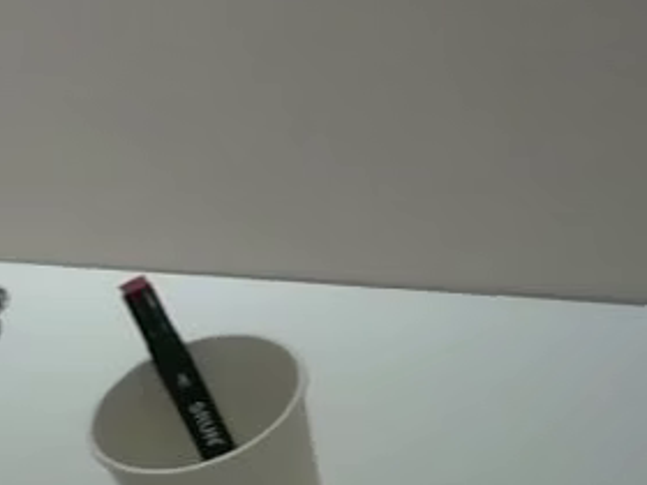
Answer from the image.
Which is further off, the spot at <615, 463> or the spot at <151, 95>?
spot at <151, 95>
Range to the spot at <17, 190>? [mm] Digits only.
752
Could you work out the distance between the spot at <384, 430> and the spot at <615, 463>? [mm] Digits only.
117
